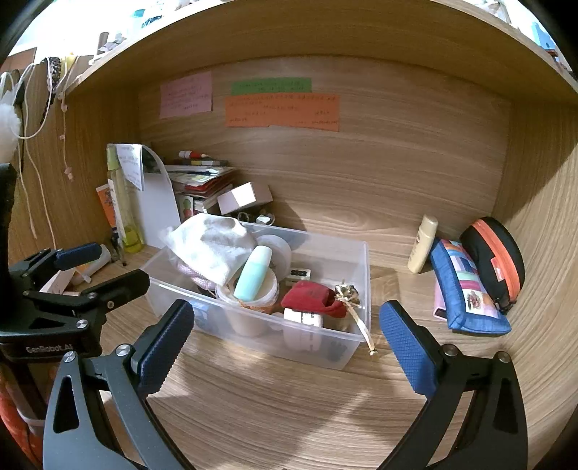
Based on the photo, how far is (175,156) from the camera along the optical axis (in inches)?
16.83

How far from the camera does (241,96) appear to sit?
0.337m

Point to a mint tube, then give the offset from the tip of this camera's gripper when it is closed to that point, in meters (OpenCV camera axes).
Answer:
[253, 278], offset (-0.033, 0.001, 0.087)

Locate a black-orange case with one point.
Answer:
[495,253]

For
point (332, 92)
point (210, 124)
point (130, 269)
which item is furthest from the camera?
point (210, 124)

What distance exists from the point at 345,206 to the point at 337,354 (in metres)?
0.266

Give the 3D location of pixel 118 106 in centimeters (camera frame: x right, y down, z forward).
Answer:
(-38.4, -30.8, 33.1)

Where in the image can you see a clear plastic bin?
(358, 260)

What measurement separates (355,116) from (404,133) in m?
0.086

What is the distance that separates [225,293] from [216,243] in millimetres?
52

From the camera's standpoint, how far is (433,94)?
25.0 centimetres

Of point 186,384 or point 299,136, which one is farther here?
point 299,136

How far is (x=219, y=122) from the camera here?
1.216ft

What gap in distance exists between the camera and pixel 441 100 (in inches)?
9.79

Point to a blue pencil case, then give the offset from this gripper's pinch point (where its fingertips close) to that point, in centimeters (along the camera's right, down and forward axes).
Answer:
[466,286], offset (23.8, 2.4, 9.0)

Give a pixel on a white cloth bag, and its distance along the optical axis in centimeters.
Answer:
(210, 242), 22.1 centimeters

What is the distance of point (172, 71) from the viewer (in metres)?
0.317

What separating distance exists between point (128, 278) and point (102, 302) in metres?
0.027

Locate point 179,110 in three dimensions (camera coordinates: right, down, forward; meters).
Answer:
(-0.225, -0.274, 0.374)

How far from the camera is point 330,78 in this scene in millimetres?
290

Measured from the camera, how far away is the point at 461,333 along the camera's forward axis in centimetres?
22.4

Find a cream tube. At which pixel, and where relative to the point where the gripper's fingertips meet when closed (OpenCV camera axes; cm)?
[421, 244], offset (22.1, -3.0, 19.0)

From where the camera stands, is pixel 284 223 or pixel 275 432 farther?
pixel 284 223
